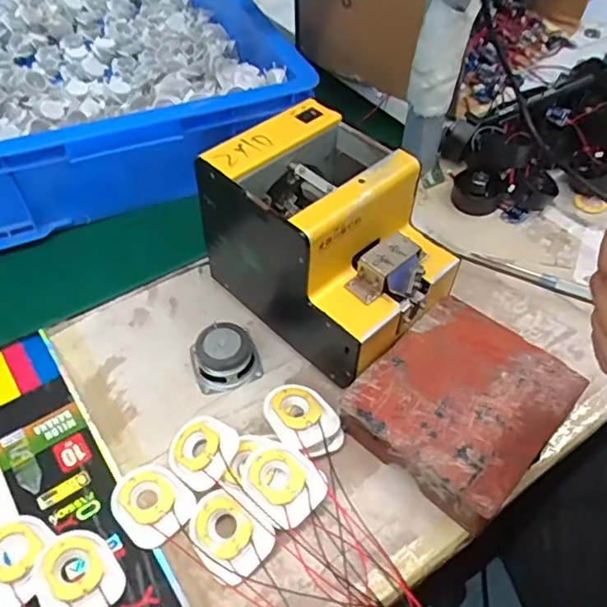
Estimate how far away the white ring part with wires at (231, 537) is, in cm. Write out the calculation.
Opposite edges: (198, 503), (262, 561)
True span ~ 5.9 cm
Span in pixels = sqrt((262 - 198)**2 + (561 - 503)**2) = 86 px
Focal length ~ 560 px
Distance = focal length * true span / span in pixels = 560 * 5.9 / 86 = 38.4 cm
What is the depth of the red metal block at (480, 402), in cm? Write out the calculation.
Opposite edges: (371, 364), (522, 477)
True span ~ 14.6 cm
Span in pixels = sqrt((522 - 371)**2 + (477 - 364)**2) = 189 px
Distance = focal length * true span / span in pixels = 560 * 14.6 / 189 = 43.3 cm
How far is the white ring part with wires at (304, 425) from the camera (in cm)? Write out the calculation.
Opposite edges: (273, 390), (335, 452)
True span ~ 6.8 cm
Span in pixels = sqrt((335 - 273)**2 + (452 - 390)**2) = 88 px
Distance = focal length * true span / span in pixels = 560 * 6.8 / 88 = 43.3 cm
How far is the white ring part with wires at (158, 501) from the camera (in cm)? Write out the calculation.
Opposite edges: (124, 530), (179, 479)
True span ~ 5.4 cm
Span in pixels = sqrt((179 - 124)**2 + (530 - 479)**2) = 75 px
Distance = focal length * true span / span in pixels = 560 * 5.4 / 75 = 40.3 cm
